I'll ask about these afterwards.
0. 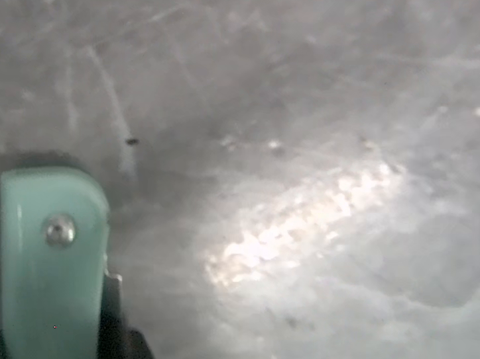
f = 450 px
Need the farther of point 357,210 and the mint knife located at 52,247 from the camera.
point 357,210
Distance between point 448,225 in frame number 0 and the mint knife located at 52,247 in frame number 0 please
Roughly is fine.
7cm
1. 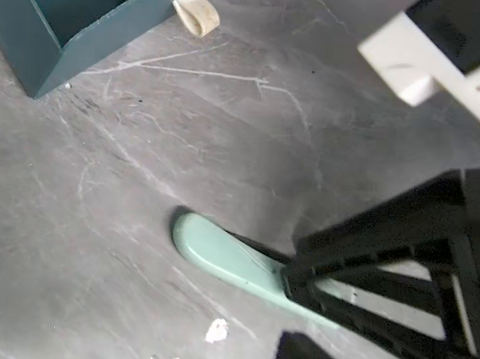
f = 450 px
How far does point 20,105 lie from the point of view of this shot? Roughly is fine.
20cm
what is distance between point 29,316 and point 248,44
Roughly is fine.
20cm
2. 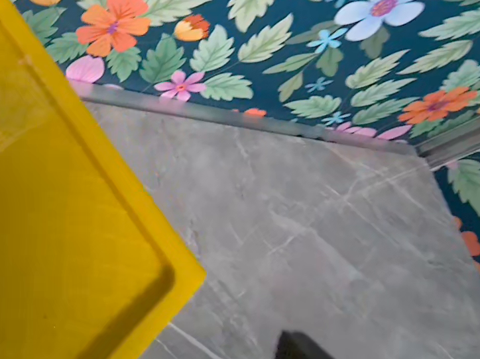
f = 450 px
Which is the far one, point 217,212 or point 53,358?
point 217,212
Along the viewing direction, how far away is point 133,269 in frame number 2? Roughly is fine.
16cm
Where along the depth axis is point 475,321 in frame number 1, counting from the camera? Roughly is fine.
20cm
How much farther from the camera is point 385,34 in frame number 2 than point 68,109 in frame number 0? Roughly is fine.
48cm
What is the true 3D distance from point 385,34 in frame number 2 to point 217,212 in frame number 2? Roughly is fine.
26cm
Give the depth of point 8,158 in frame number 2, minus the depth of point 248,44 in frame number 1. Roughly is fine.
-16cm
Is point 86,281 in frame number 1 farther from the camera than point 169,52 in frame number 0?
yep
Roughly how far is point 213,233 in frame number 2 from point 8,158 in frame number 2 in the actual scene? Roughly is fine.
37cm
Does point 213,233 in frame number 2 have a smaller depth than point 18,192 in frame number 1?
nope
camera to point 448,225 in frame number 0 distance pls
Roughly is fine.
10cm
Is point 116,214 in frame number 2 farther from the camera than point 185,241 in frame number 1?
nope
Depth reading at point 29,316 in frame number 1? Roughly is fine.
19cm
